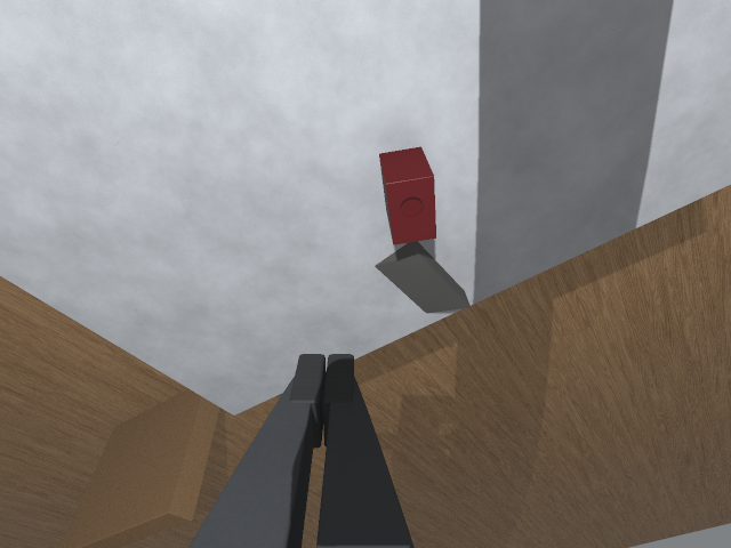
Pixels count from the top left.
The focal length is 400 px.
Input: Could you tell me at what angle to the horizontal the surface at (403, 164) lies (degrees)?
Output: 90°.
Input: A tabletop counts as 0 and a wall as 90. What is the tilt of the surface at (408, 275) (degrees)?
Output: 27°.
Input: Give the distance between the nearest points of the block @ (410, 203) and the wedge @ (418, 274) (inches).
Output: 1.6 inches.
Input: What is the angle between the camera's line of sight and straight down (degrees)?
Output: 40°.
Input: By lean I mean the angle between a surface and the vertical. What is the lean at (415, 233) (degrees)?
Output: 90°.
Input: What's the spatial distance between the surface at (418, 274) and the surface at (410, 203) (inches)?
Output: 4.9 inches.
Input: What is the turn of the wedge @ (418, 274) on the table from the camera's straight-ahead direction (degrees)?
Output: 36°.
